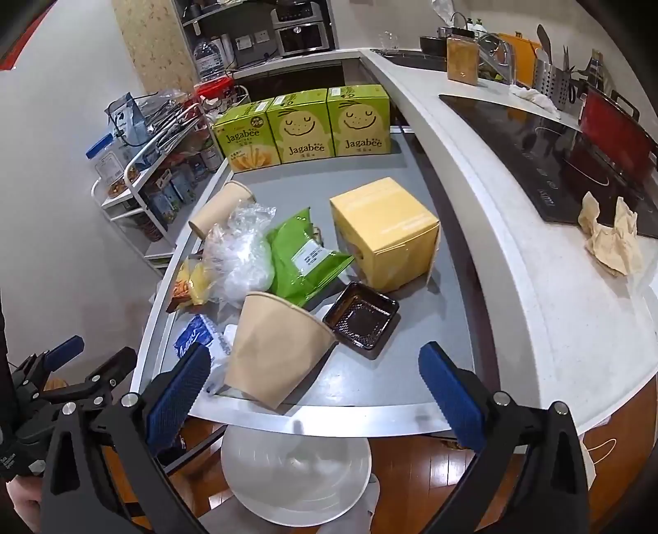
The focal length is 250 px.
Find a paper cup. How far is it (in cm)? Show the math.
Location: (280, 349)
Endpoints: (235, 331), (310, 372)
Span in the image = √((310 − 235)² + (372 − 331)²) = 85 px
Actual span ≈ 7.3 cm
Depth = focal length × actual span / span in the image = 250 × 7.3 / 85 = 21.5 cm
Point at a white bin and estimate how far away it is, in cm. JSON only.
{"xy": [296, 477], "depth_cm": 43.6}
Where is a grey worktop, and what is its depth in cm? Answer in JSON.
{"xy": [411, 362], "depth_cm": 21.3}
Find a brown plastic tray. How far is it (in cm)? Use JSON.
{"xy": [362, 321], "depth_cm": 23.2}
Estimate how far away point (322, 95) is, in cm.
35.4
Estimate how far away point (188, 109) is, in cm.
63.7
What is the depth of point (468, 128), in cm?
21.9
